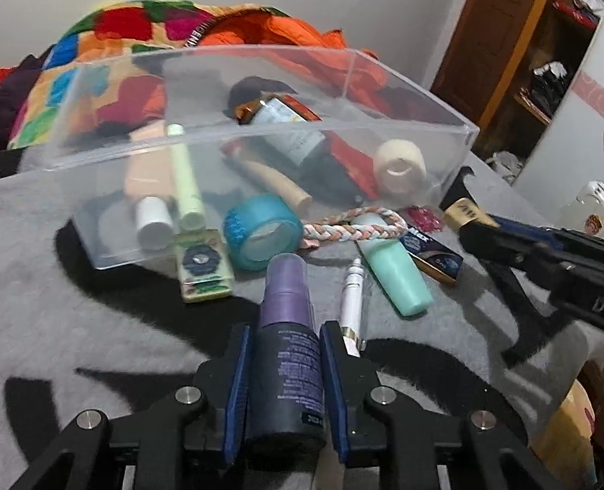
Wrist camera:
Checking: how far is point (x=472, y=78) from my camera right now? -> Approximately 1855 mm.
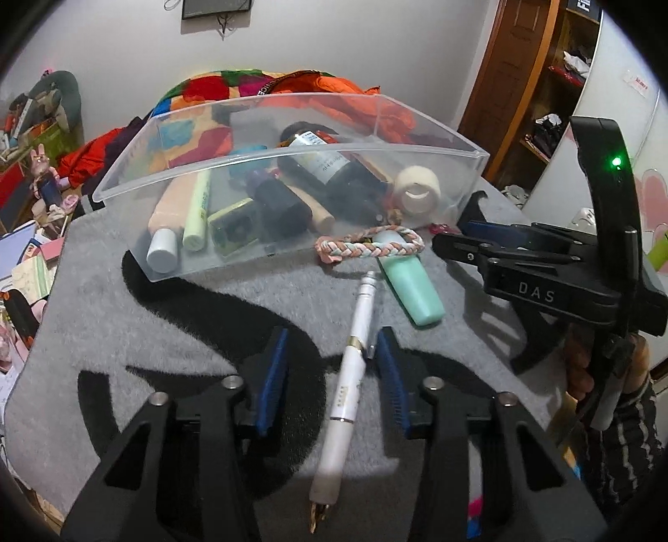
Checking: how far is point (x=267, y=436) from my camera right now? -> Approximately 91 mm.
